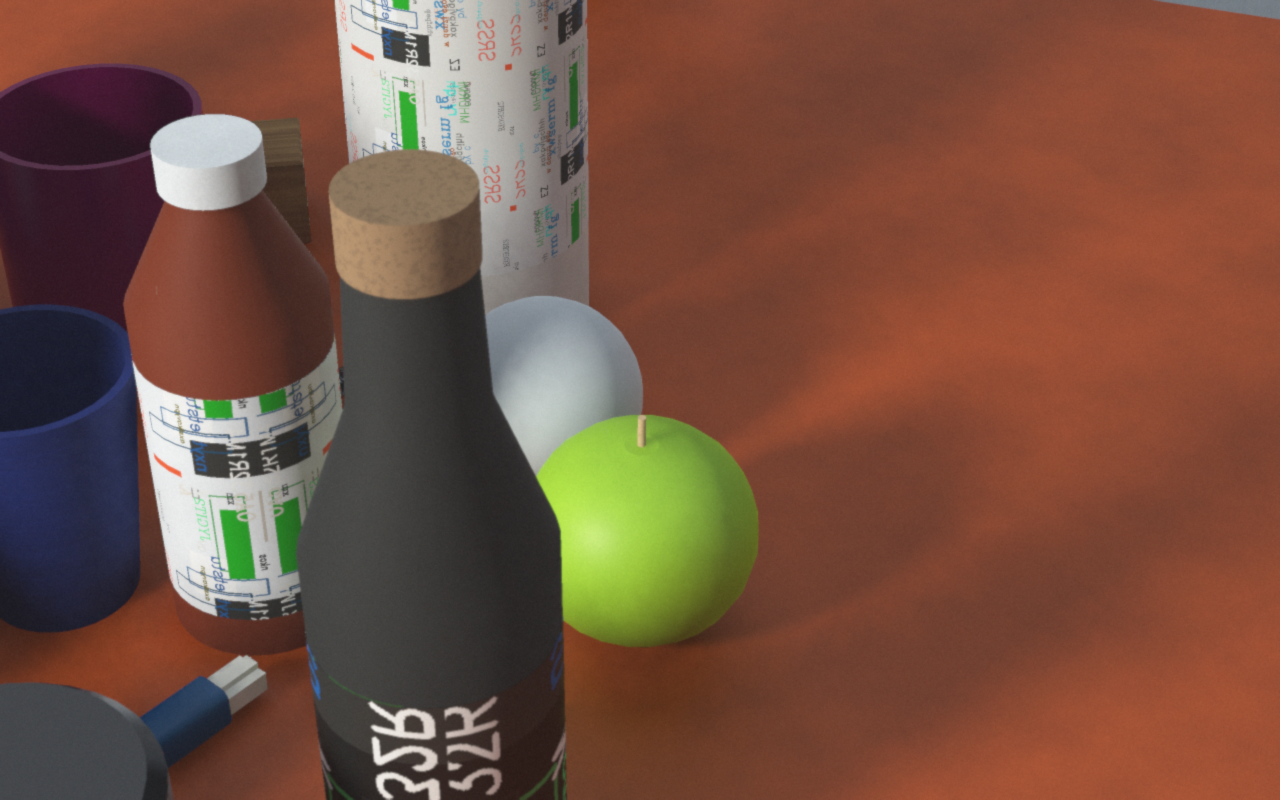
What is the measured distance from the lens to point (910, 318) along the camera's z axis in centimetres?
77.8

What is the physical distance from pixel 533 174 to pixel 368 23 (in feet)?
0.257

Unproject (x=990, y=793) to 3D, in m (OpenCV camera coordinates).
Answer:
(0.101, 0.114, 0.582)

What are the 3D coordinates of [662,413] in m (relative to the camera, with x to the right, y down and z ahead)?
(0.008, 0.005, 0.728)

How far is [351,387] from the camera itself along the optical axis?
422 millimetres

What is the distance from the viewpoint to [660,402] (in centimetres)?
73.3

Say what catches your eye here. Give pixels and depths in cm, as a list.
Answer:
- plug (204, 707): 58.9 cm

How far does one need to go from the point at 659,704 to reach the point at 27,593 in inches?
7.76

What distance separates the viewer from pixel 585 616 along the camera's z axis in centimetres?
60.2

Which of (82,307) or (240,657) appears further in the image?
(82,307)

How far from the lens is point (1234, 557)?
667mm

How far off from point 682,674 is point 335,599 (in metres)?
0.203

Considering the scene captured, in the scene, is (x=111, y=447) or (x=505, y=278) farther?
(x=505, y=278)

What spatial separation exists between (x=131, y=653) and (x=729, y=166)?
0.361 m

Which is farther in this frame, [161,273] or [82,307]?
[82,307]

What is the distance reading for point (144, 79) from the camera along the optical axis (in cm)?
76.3

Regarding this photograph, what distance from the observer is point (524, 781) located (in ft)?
1.556

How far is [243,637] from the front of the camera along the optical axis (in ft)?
2.038
